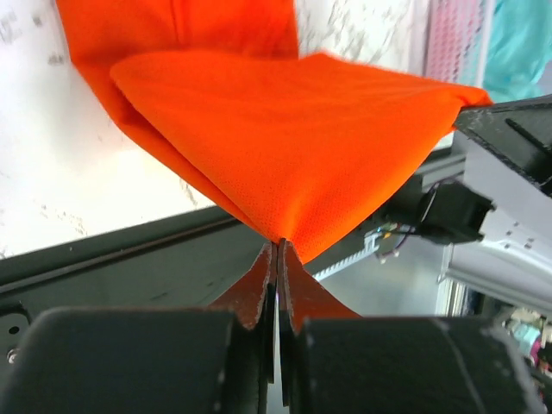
Say the depth of the spot at pixel [501, 84]. Answer in m.
Answer: Around 0.589 m.
Check which of the spot at pixel [49, 113] and the spot at pixel [453, 65] is farther from the camera.
Answer: The spot at pixel [453, 65].
Of the spot at pixel [83, 140] and the spot at pixel [450, 55], which lies nearer to the camera?
Answer: The spot at pixel [83, 140] is closer.
